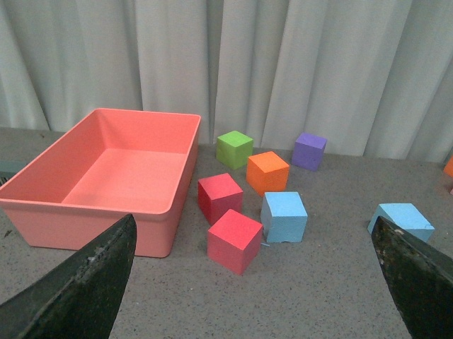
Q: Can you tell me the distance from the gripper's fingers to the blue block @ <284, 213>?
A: About 0.35 m.
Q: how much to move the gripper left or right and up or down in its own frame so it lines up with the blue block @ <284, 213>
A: Right: 0.08 m and down: 0.20 m.
